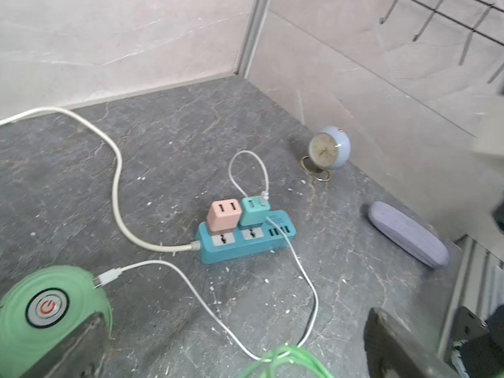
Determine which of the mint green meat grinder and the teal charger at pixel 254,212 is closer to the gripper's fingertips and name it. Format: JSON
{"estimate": "mint green meat grinder"}

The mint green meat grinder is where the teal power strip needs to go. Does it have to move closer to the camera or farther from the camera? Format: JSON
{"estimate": "closer"}

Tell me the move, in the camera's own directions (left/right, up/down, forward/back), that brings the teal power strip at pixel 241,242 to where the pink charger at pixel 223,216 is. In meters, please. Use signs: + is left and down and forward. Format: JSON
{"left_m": 0.025, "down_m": -0.042, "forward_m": -0.035}

